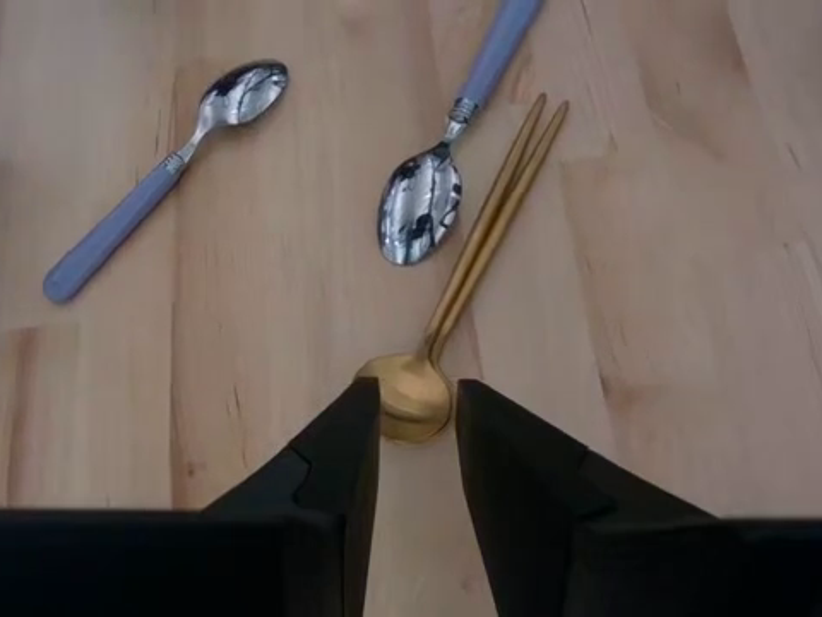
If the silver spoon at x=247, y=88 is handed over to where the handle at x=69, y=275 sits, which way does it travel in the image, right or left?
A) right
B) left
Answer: B
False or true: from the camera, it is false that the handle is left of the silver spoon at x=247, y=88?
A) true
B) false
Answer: B
